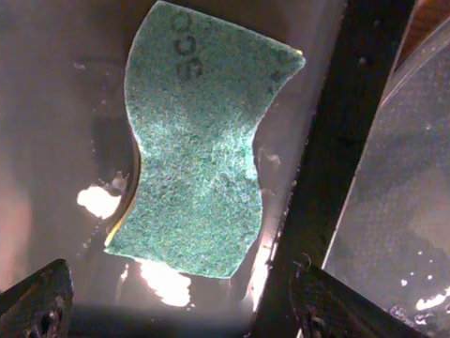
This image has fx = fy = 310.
[INFO] claw alignment to the sponge at x=194, y=141: right 1 centimetre, up 2 centimetres
[INFO] the sponge at x=194, y=141 range from camera: 14 centimetres
